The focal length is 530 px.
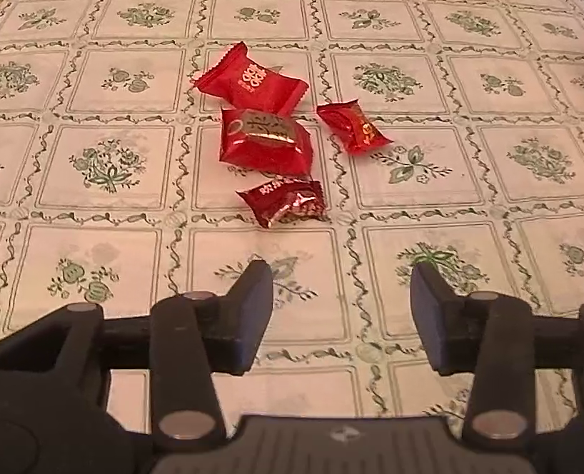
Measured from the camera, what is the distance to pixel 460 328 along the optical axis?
0.099m

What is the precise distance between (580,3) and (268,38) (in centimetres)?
38.4

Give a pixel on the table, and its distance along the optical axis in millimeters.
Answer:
(430,63), 423 millimeters

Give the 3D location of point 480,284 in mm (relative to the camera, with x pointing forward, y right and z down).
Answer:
(300, 109, 30)

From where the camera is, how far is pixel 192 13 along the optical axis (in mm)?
445

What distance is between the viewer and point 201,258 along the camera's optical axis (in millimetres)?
303

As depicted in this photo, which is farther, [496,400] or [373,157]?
[373,157]

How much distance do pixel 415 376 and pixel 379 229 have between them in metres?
0.096

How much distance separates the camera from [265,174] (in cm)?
34.2

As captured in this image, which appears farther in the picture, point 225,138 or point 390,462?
point 225,138

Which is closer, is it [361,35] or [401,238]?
[401,238]

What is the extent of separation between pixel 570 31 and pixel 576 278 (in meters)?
0.316

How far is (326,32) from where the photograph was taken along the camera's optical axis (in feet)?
1.434

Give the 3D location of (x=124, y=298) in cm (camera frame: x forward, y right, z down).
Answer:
(28.4, -9.2, 3.6)

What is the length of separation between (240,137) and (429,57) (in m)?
0.208

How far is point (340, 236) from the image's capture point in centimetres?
31.7

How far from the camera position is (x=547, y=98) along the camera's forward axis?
0.406 meters

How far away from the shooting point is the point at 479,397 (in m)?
0.069
